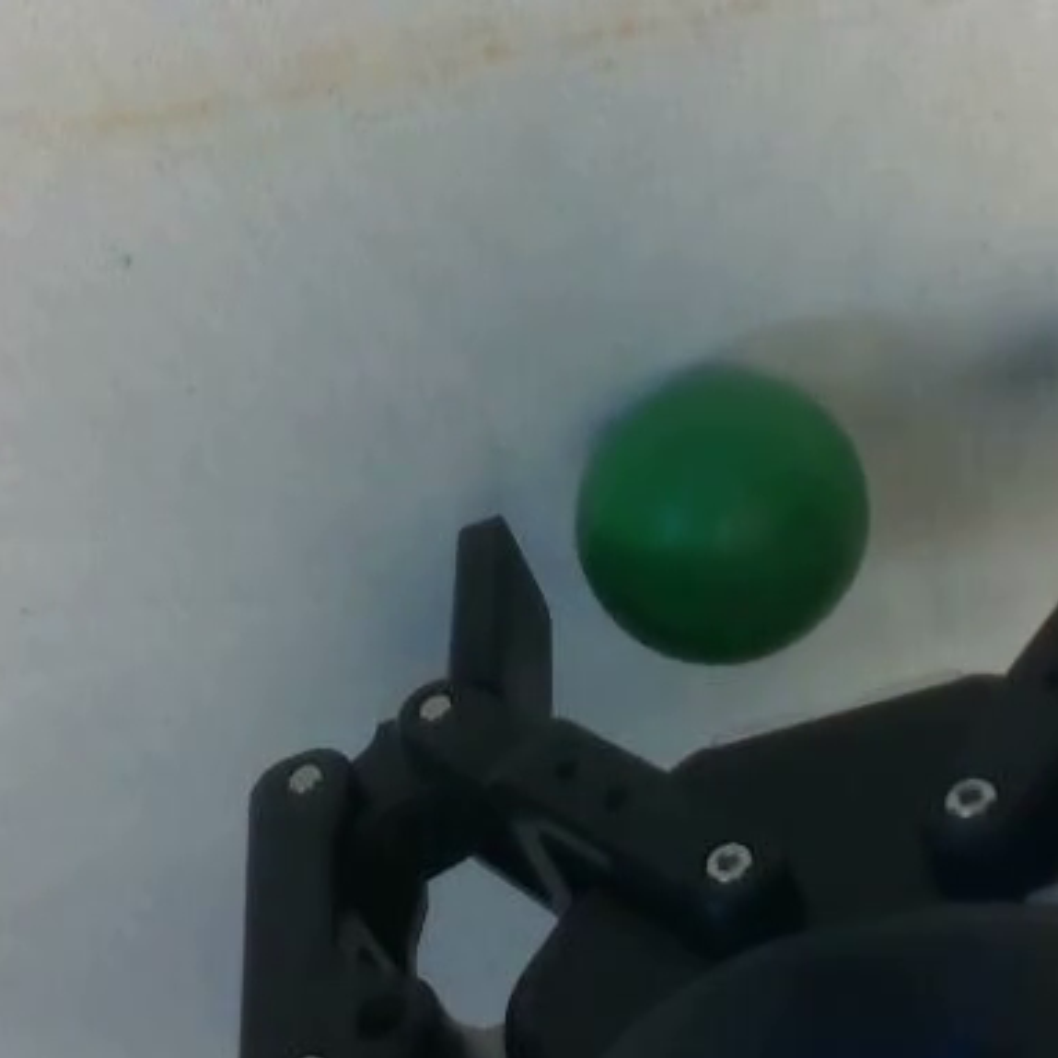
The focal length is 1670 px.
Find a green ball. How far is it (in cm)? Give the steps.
Pixel: (725, 504)
Edge pixels: (617, 620), (824, 413)
Span in pixels = sqrt((824 - 617)**2 + (620 - 413)**2) = 293 px
Actual span ~ 4.2 cm
Distance from the camera = focal length * actual span / span in pixels = 1670 * 4.2 / 293 = 23.9 cm
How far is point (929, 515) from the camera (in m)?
0.276
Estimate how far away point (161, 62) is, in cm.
23.3
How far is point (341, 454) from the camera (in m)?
0.274
